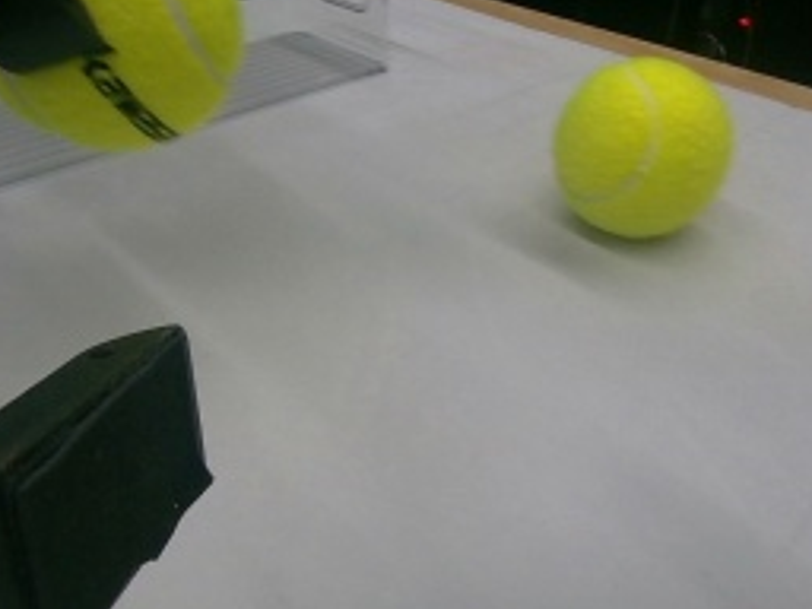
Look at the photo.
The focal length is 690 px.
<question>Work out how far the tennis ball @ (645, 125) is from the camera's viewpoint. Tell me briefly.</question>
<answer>About 0.231 m from the camera.</answer>
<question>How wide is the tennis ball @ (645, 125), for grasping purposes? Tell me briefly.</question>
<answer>About 0.061 m.</answer>
